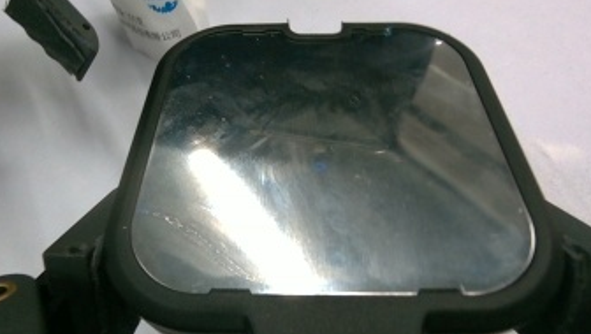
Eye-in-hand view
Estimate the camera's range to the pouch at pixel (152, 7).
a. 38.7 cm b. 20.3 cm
b. 20.3 cm
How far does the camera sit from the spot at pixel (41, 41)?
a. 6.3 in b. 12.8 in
a. 6.3 in
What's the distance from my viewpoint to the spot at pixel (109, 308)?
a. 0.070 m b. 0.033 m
a. 0.070 m
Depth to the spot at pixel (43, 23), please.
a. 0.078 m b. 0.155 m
b. 0.155 m
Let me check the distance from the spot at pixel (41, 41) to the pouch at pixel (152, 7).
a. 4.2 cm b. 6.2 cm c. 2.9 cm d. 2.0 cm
b. 6.2 cm
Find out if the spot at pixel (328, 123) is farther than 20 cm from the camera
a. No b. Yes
a. No
